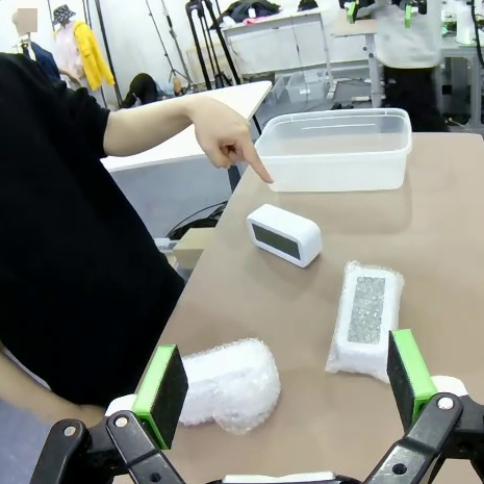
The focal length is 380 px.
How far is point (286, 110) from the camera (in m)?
3.312
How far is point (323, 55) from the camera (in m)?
3.507
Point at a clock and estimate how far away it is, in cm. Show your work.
Position in the image: (289, 235)
Edge pixels: (248, 216), (320, 250)
Size in pixels = √((320 − 248)² + (250 − 216)²) = 80 px
Physical size ≈ 14.0 cm
Depth = focal length × physical size / size in pixels = 380 × 14.0 / 80 = 66.5 cm
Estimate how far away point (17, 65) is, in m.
0.446
